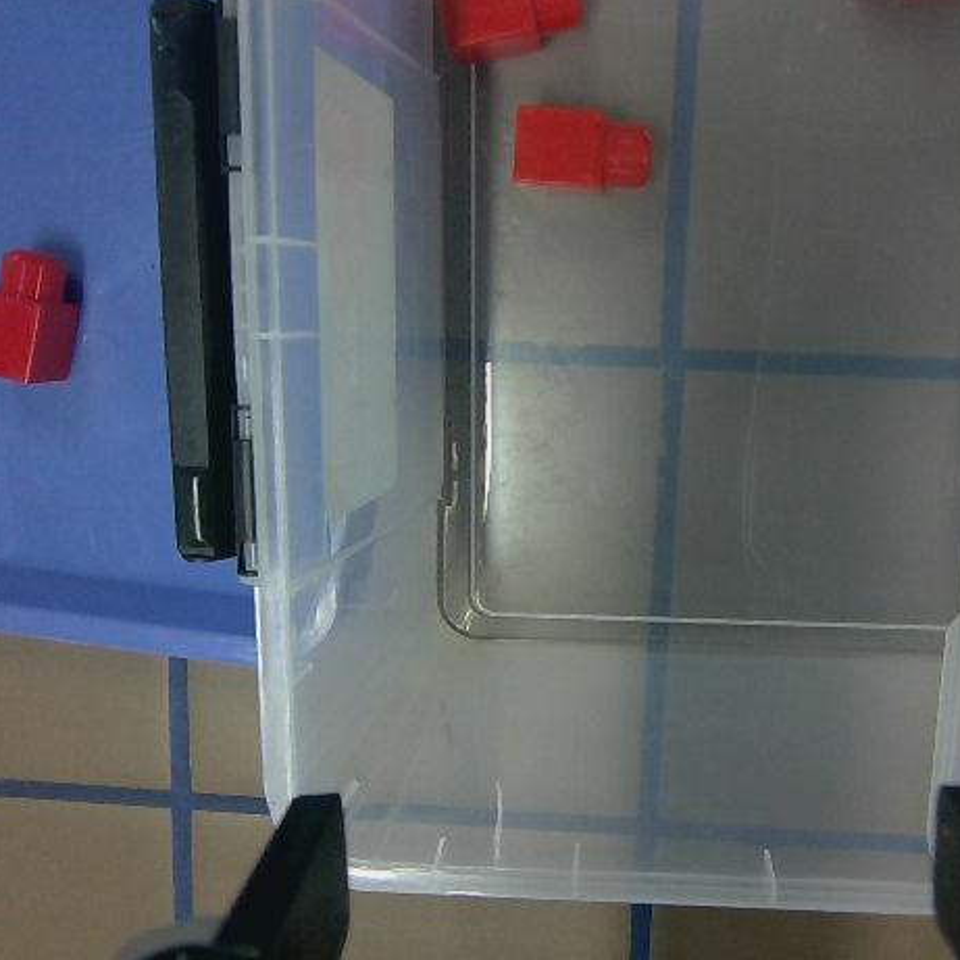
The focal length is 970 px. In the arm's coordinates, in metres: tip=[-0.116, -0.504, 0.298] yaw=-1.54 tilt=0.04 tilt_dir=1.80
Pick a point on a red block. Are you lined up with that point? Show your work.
Red block: at (23, 323)
Going straight down, the gripper lands at: (616, 507)
Gap right in the image ≈ -0.264 m
Gap up in the image ≈ 0.092 m
Image right, in the arm's axes = (cos(yaw), sin(yaw)) = (cos(-1.54), sin(-1.54)) = (0.031, -1.000)
Image up, in the arm's axes = (-sin(yaw), cos(yaw)) = (1.000, 0.031)
Move = gap right × image right + gap up × image up = -0.264 × (0.031, -1.000) + 0.092 × (1.000, 0.031) = (0.084, 0.267) m
New position = tip + move = (-0.116, -0.504) + (0.084, 0.267) = (-0.032, -0.237) m
Length of the move = √(0.084² + 0.267²) = 0.280 m
Lined up (within 0.02 m)? 0.280 ≥ 0.02, so no
